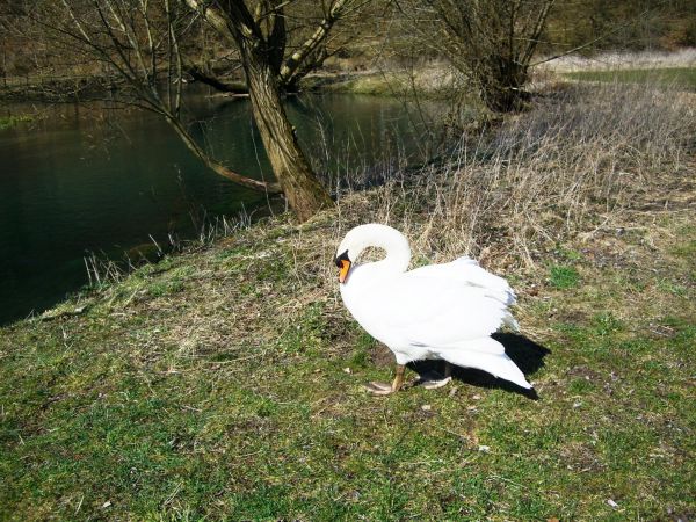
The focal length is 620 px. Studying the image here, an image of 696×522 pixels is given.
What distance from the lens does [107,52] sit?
374 inches

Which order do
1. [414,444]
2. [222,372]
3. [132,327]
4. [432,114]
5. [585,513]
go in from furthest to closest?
[432,114] → [132,327] → [222,372] → [414,444] → [585,513]

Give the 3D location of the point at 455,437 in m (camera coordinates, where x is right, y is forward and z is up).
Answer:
(0.75, 4.32, -1.23)

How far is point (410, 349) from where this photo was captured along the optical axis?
456 centimetres

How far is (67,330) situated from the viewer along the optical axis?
22.6 ft

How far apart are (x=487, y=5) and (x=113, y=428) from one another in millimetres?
14949

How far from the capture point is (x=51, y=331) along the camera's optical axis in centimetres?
704

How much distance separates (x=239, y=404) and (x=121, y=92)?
265 inches

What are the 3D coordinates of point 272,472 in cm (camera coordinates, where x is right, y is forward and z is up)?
(-51, 413, -141)

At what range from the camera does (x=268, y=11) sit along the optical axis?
32.7 ft

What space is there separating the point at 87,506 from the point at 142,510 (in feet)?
1.28

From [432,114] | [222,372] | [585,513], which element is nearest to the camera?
[585,513]

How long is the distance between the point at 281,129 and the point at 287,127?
0.44 feet

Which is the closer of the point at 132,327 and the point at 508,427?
the point at 508,427

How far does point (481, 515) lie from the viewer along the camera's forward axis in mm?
3643

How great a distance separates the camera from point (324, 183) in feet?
38.5

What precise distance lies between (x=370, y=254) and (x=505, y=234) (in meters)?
1.86

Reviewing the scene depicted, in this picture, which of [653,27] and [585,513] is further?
[653,27]

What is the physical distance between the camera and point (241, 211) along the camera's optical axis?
46.7 ft

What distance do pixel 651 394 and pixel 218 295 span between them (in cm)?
449

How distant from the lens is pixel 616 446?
4.12m

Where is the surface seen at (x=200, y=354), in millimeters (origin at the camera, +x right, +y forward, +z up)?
(-1382, 5789, -873)

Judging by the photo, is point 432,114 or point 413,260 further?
point 432,114
